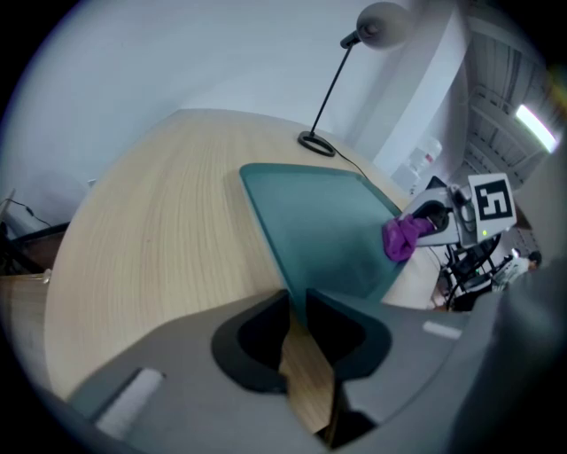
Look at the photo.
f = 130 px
1. Say the depth of the surface at 259,148.
29.0cm
2. Looking at this photo, what's the depth of the surface at 182,242?
11.3cm
3. Seen from the camera, which is farther off, the surface at 291,106 or the surface at 228,158?
The surface at 291,106
4. Camera distance of the surface at 388,216?
25.4cm
5. If you measured straight from the surface at 388,216 to the surface at 228,158 with a ruler, what would you get?
35.9cm
6. What's the distance to the surface at 302,271 from the camera position?
13.8cm
7. At what distance from the camera does the surface at 165,234 appear?
11.1cm
